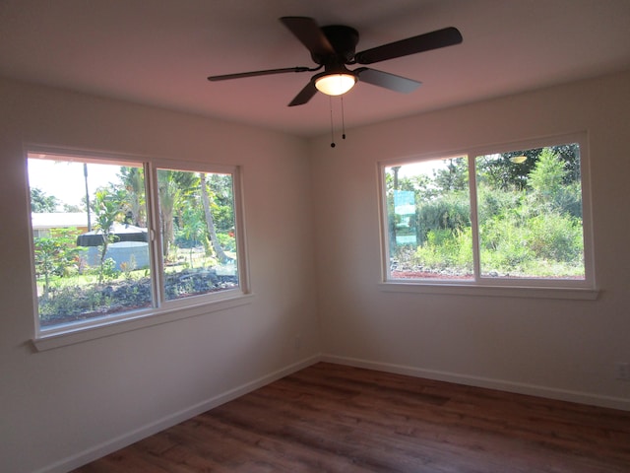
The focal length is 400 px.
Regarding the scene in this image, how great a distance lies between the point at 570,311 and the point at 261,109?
301 cm

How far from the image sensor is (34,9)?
1.75 m

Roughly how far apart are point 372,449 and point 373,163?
264 centimetres

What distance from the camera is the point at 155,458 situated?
107 inches

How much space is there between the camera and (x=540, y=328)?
11.0 ft

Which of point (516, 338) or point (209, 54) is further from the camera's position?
point (516, 338)

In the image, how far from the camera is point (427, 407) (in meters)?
3.27

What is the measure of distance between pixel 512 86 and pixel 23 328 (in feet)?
12.5

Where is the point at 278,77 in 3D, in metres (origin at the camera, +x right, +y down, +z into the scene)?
(-0.24, -1.05, 2.67)

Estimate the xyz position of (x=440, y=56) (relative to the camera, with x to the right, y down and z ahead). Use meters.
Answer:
(0.77, -1.10, 2.47)

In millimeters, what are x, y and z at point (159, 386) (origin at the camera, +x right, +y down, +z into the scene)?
(-1212, 1173, 3148)

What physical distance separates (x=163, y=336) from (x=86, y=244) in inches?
36.1

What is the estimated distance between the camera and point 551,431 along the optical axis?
110 inches

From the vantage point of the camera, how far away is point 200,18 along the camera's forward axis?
6.23 feet

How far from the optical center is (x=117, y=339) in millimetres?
2926

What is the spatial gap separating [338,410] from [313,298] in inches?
59.4

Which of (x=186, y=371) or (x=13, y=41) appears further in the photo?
(x=186, y=371)

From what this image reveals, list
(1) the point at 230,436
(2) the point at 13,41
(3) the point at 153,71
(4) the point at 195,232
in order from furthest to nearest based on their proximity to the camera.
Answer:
(4) the point at 195,232
(1) the point at 230,436
(3) the point at 153,71
(2) the point at 13,41

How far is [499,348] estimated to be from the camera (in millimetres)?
3529

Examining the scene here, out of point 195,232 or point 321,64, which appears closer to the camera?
point 321,64

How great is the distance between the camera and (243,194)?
3.88m

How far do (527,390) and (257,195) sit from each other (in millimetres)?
2981

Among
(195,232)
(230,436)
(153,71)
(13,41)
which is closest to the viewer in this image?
(13,41)
